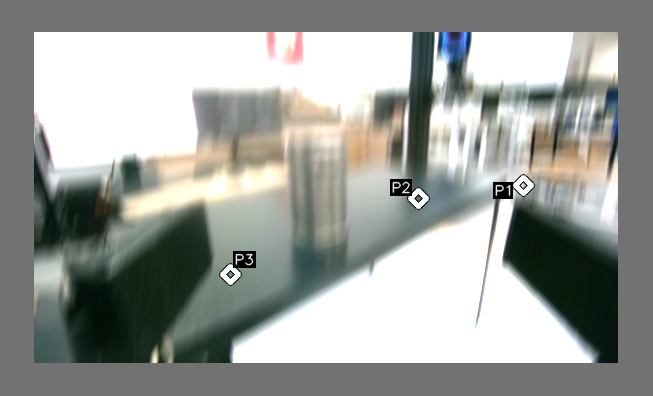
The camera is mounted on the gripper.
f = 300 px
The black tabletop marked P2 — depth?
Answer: The estimated depth of the black tabletop marked P2 from the camera is 33 cm.
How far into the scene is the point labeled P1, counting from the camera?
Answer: The z-distance from the camera to the point labeled P1 is 325 cm.
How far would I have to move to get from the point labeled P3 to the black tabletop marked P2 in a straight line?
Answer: A string stretched from the point labeled P3 to the black tabletop marked P2 would measure 22 cm.
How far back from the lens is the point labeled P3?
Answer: The distance from the camera to the point labeled P3 is 19 cm.
